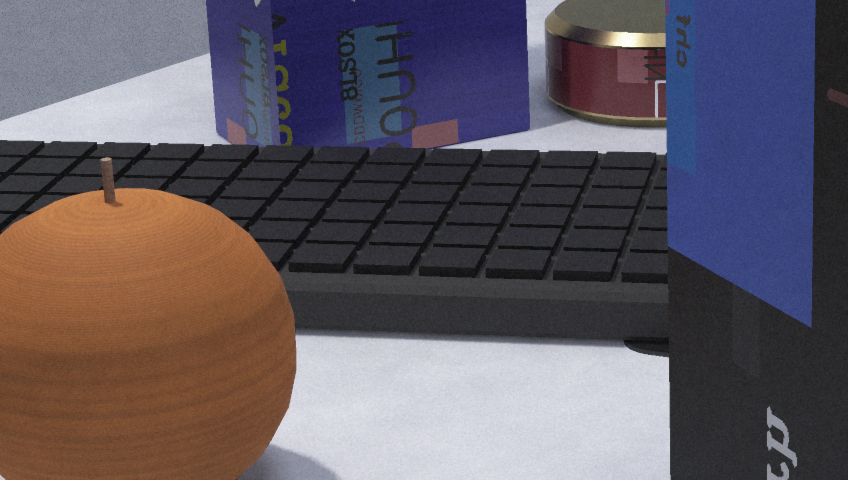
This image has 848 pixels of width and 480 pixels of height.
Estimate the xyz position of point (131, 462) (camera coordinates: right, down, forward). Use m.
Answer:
(-0.064, 0.049, 0.491)

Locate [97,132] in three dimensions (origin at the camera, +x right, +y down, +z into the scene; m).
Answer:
(-0.122, -0.040, 0.833)

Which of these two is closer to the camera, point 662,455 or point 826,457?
point 826,457

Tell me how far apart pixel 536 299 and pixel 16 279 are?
0.168 meters

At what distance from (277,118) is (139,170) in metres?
0.061

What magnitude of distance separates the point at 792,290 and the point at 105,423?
0.546 feet

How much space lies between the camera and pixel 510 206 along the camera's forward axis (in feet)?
2.213

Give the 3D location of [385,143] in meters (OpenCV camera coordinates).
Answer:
(-0.014, -0.034, 0.783)

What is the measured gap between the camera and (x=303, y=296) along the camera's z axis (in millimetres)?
625

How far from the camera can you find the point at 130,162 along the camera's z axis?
2.408 ft

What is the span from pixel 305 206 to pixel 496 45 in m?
0.141

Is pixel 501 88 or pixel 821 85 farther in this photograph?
pixel 501 88

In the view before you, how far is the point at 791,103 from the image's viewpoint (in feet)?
1.252

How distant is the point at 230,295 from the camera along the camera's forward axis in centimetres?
49.7

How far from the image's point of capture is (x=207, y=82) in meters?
0.894

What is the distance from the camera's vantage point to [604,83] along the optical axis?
0.802 m

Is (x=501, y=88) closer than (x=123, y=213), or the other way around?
(x=123, y=213)

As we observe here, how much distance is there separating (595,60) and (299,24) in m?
0.114

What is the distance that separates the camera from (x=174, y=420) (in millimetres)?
489

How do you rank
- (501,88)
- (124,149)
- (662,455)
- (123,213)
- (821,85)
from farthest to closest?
(501,88), (124,149), (662,455), (123,213), (821,85)

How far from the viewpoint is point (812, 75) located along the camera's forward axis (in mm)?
374

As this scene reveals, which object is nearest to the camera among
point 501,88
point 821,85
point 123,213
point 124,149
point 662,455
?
point 821,85
